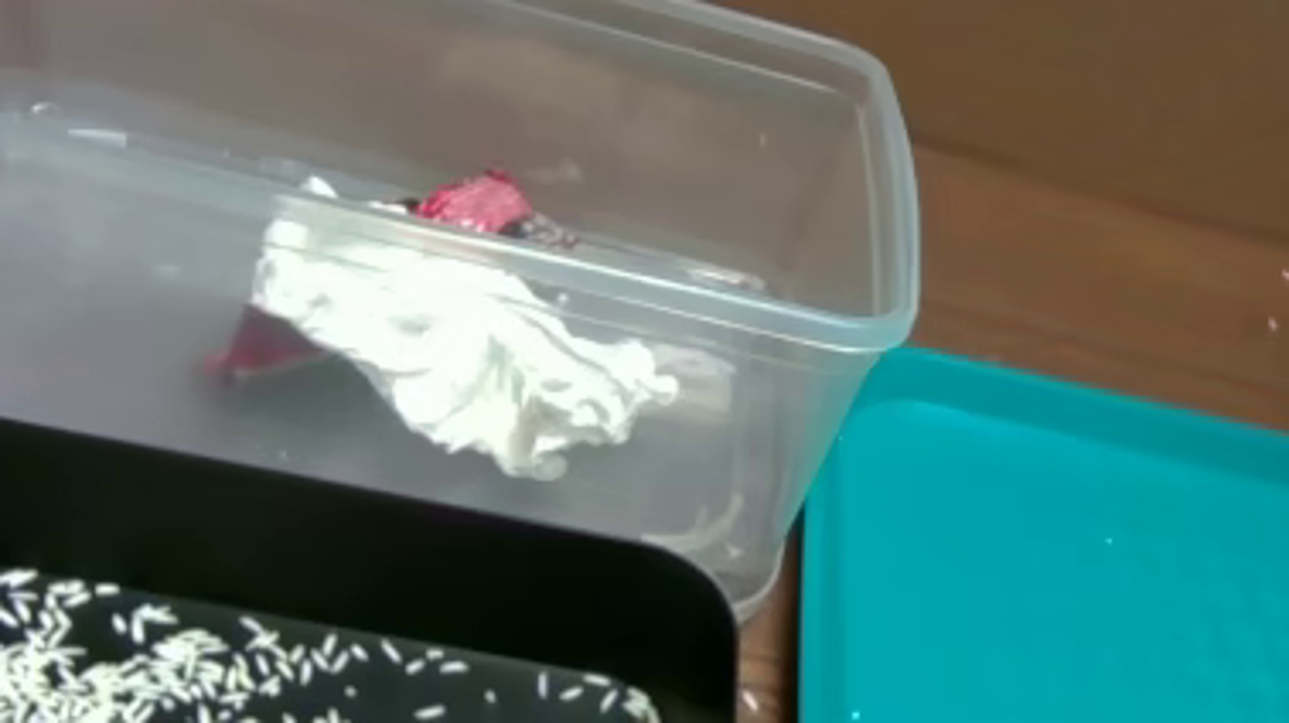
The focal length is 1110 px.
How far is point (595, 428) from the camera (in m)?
0.28
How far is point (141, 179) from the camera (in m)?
0.23
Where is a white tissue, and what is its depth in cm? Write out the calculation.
Position in the image: (513, 390)
Edges: (266, 249), (625, 438)
Span in pixels = √((625 − 266)² + (438 − 249)²) = 406 px
Actual span ≈ 9.3 cm
Distance = focal length × actual span ÷ span in pixels = 1110 × 9.3 ÷ 406 = 25.4 cm
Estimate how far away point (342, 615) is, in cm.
27.4
